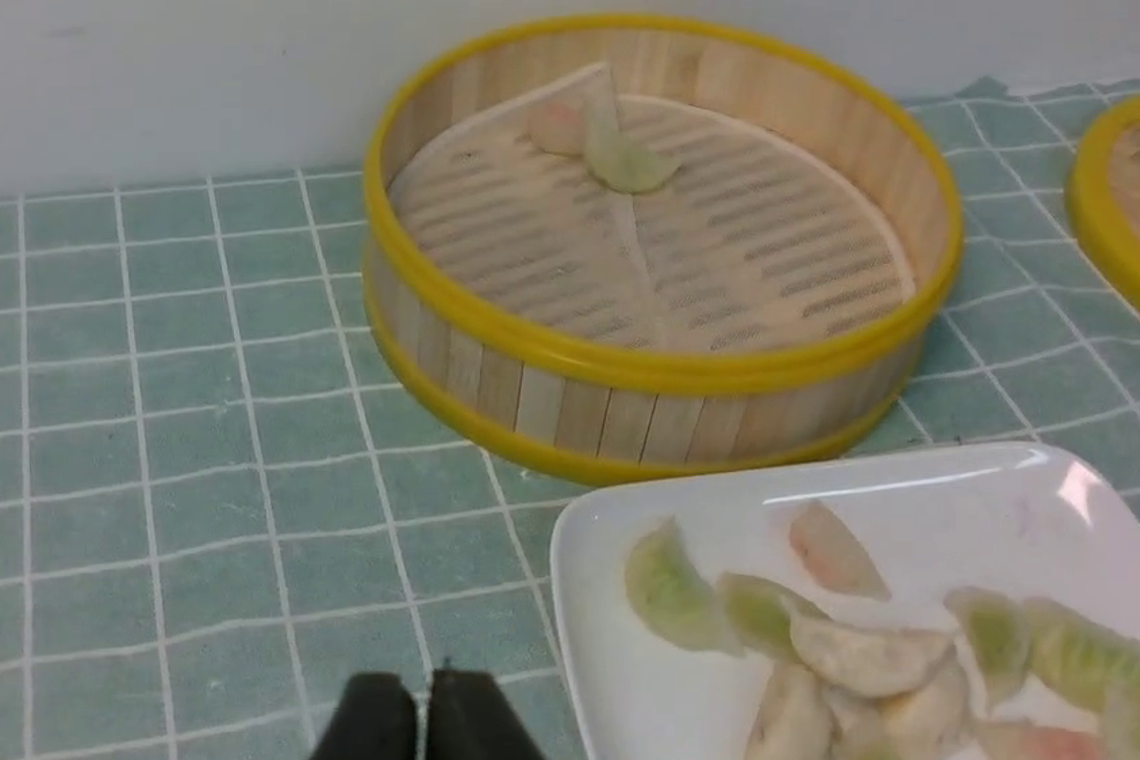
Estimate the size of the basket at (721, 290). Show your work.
True size ≈ 25.1 cm
Edges: (365, 249), (959, 249)
Size in pixels = 959 - 365 = 594 px
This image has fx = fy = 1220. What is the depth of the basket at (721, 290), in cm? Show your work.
Depth = focal length * true size / size in pixels = 1220 * 25.1 / 594 = 51.6 cm
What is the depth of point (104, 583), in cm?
46.7
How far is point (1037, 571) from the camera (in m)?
0.475
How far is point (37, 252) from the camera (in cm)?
59.6
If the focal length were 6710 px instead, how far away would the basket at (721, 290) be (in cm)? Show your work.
Depth = focal length * true size / size in pixels = 6710 * 25.1 / 594 = 283.5 cm
